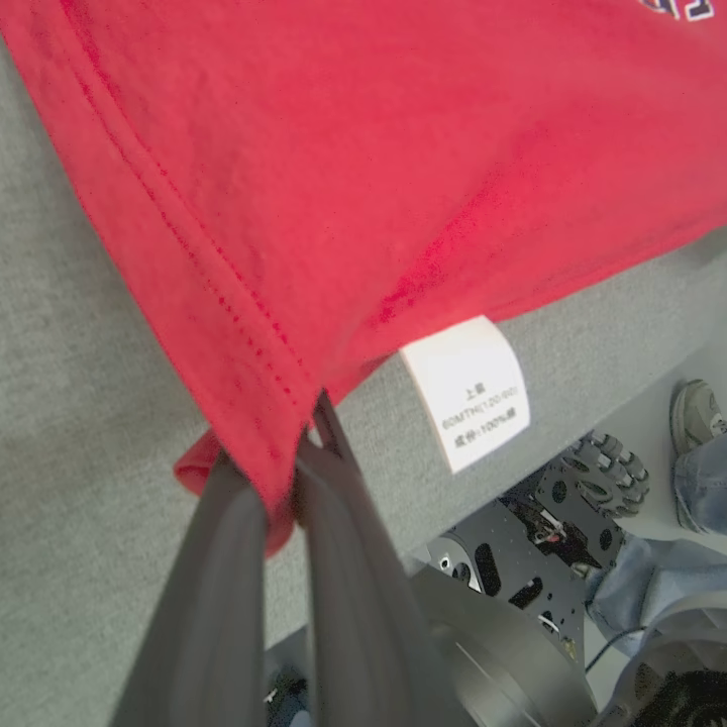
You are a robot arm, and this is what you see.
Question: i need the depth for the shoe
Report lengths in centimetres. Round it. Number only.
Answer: 120

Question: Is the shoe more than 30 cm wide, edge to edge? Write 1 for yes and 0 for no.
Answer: 0

